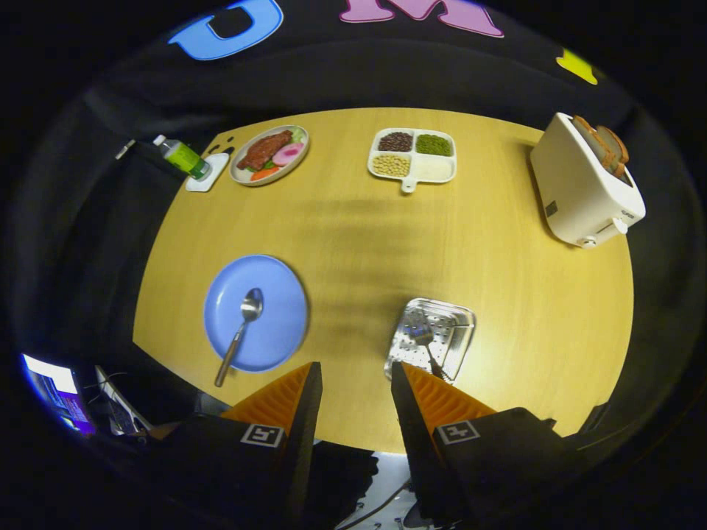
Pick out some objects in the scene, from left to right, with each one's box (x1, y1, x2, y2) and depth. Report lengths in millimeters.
green bottle: [153, 135, 211, 180]; 398 mm
white coaster: [185, 152, 230, 192]; 529 mm
blue plate: [204, 255, 307, 372]; 353 mm
metal spoon: [214, 288, 263, 387]; 368 mm
plate of food: [230, 125, 309, 186]; 463 mm
white divided tray: [367, 128, 457, 194]; 376 mm

